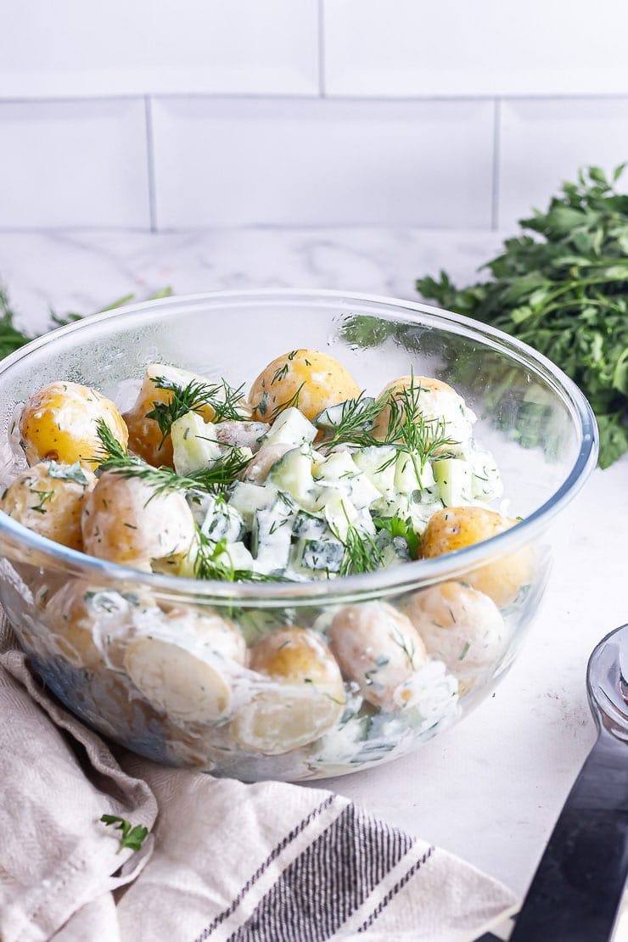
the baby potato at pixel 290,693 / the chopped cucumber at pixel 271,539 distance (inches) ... 2.6
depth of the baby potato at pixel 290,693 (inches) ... 21.1
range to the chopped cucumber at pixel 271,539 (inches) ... 22.9
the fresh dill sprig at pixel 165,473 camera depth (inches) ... 22.7
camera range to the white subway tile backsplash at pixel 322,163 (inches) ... 45.3
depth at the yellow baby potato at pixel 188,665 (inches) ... 20.8
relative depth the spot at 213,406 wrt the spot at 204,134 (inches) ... -17.8
